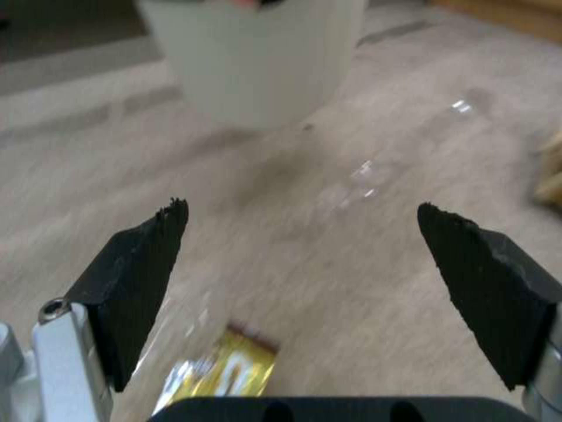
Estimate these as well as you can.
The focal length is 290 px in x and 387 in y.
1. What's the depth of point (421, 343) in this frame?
Around 28.0 centimetres.
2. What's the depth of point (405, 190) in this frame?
Around 42.9 centimetres.
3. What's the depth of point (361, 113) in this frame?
Around 57.1 centimetres.
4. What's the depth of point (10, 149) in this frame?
Around 49.4 centimetres.
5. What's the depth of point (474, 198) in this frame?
Around 41.7 centimetres.
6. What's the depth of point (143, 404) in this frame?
Around 24.6 centimetres.
